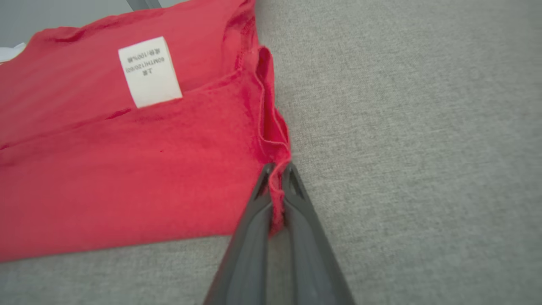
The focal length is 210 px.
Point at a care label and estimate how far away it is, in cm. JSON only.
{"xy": [145, 58], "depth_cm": 10.9}
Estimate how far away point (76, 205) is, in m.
0.101
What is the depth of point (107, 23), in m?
0.189
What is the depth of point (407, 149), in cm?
10.0
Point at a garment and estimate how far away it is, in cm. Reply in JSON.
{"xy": [125, 175], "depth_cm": 10.6}
